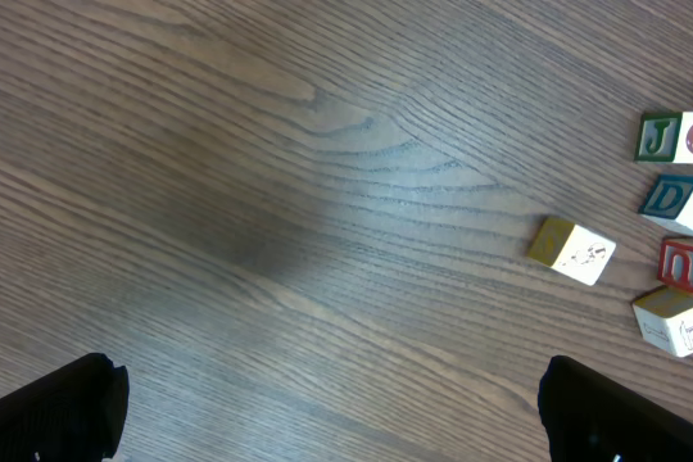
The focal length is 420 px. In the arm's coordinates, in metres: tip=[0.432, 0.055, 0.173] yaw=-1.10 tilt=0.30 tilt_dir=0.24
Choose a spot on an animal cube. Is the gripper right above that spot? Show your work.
Animal cube: pixel (569, 249)
Where the gripper would land: (298, 238)
Gap right in the picture ≈ 0.163 m
Gap up in the picture ≈ -0.002 m
Picture right, in the arm's axes = (cos(yaw), sin(yaw)) = (cos(-1.10), sin(-1.10)) = (0.454, -0.891)
Picture up, in the arm's axes = (-sin(yaw), cos(yaw)) = (0.891, 0.454)
Move = gap right × picture right + gap up × picture up = 0.163 × (0.454, -0.891) + (-0.002) × (0.891, 0.454) = (0.072, -0.146) m
New position = tip + move = (0.432, 0.055) + (0.072, -0.146) = (0.504, -0.091) m
Distance to move = √(0.072² + (-0.146)²) = 0.163 m
Lined up (within 0.02 m)? 0.163 ≥ 0.02, so no
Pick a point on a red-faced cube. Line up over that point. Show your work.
Red-faced cube: pixel (692, 261)
Where the gripper would land: (298, 238)
Gap right in the picture ≈ 0.252 m
Gap up in the picture ≈ -0.012 m
Picture right, in the arm's axes = (cos(yaw), sin(yaw)) = (cos(-1.10), sin(-1.10)) = (0.454, -0.891)
Picture up, in the arm's axes = (-sin(yaw), cos(yaw)) = (0.891, 0.454)
Move = gap right × picture right + gap up × picture up = 0.252 × (0.454, -0.891) + (-0.012) × (0.891, 0.454) = (0.104, -0.230) m
New position = tip + move = (0.432, 0.055) + (0.104, -0.230) = (0.536, -0.175) m
Distance to move = √(0.104² + (-0.230)²) = 0.252 m
Lined up before moving (within 0.02 m)? 0.252 ≥ 0.02, so no
